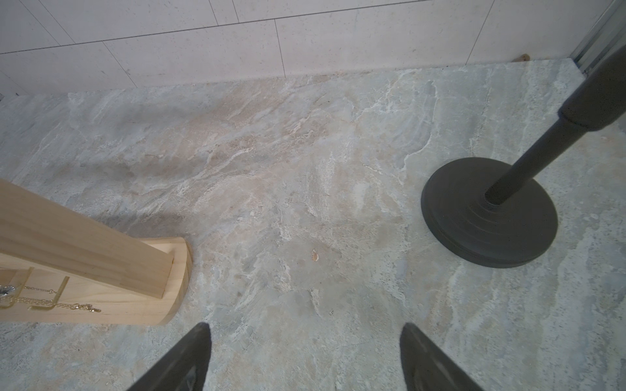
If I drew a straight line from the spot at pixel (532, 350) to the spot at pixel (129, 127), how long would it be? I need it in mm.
about 589 mm
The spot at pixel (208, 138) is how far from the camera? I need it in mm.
about 345 mm
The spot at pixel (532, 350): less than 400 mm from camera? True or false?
true
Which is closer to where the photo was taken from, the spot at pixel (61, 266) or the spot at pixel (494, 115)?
the spot at pixel (61, 266)
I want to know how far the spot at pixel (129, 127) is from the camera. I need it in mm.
about 389 mm
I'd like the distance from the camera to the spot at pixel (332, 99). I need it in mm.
about 343 mm
